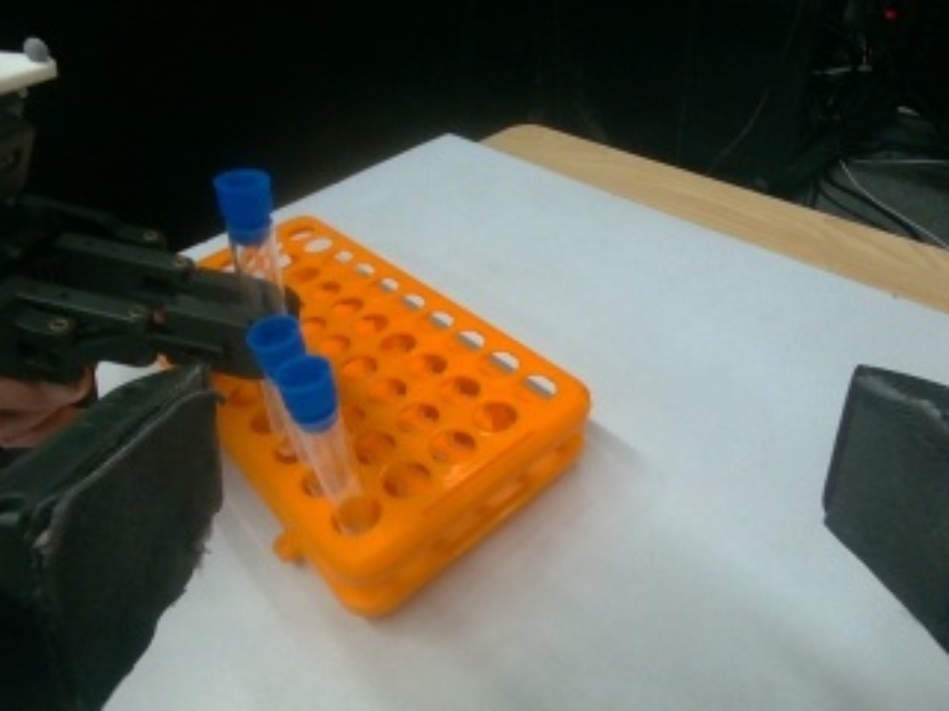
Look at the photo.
<question>A card covers exactly one half of the image, right or left. Which half must it be if the blue-capped test tube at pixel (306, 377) is hidden?</question>
<answer>Left</answer>
<question>Is it false that the blue-capped test tube sits left of the photo's centre?</question>
<answer>No</answer>
